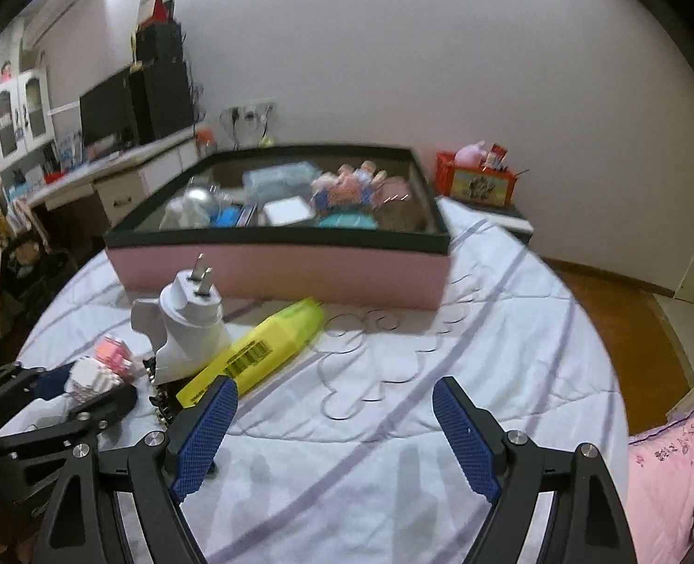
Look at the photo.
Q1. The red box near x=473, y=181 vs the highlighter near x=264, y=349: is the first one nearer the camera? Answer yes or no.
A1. No

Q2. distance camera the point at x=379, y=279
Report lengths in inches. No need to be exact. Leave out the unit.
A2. 7

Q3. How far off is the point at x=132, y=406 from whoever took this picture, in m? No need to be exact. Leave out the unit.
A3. 0.12

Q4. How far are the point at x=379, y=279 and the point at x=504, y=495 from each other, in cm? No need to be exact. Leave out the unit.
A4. 15

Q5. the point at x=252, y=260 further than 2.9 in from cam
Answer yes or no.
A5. Yes

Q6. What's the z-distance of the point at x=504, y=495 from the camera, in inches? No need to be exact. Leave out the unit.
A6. 2

